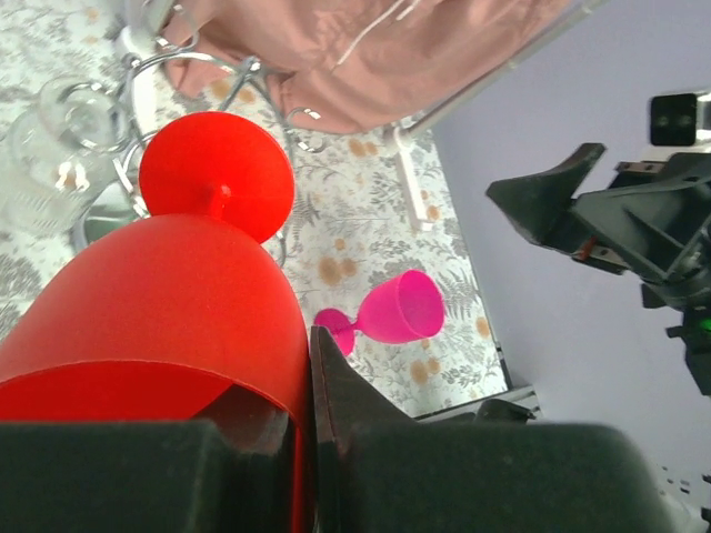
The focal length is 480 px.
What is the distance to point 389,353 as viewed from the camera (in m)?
0.746

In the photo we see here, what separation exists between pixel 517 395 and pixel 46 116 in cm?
88.2

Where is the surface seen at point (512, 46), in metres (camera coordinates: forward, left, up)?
(0.700, -0.222, 0.314)

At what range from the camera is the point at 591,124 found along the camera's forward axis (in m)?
0.881

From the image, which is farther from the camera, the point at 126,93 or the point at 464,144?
the point at 464,144

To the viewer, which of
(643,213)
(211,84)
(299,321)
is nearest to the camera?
(299,321)

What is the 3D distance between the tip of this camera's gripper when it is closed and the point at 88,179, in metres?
0.239

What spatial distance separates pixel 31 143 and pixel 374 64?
55.5 cm

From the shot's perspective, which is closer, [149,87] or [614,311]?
[149,87]

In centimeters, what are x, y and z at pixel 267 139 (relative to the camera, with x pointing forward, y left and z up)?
(21.6, 4.1, 5.8)

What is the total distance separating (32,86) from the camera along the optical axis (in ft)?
1.682

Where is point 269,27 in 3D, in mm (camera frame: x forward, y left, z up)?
(593, 109, 301)

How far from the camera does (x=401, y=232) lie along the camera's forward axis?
866 mm

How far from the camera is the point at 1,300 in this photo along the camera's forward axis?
1.399 feet

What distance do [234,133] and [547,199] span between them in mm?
297

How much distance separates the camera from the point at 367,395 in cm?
9.0

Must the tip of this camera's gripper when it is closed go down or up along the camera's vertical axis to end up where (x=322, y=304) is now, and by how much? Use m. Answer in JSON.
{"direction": "down", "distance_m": 0.035}

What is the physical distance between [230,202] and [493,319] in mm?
854

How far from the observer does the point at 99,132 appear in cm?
27.9

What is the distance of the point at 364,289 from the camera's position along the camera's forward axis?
75.6 centimetres

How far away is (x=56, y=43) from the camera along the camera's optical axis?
21.58 inches

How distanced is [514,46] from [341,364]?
0.720 meters

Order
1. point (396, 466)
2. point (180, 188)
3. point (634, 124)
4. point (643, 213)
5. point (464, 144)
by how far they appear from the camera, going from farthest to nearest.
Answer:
point (464, 144) > point (634, 124) > point (643, 213) > point (180, 188) > point (396, 466)

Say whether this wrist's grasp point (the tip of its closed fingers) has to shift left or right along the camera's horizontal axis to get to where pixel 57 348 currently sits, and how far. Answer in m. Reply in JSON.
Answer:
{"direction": "left", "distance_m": 0.036}

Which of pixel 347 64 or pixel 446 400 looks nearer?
pixel 347 64

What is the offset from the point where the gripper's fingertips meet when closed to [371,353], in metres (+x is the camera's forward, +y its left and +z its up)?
(0.572, -0.038, -0.110)

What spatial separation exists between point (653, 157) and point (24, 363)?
1.505 feet
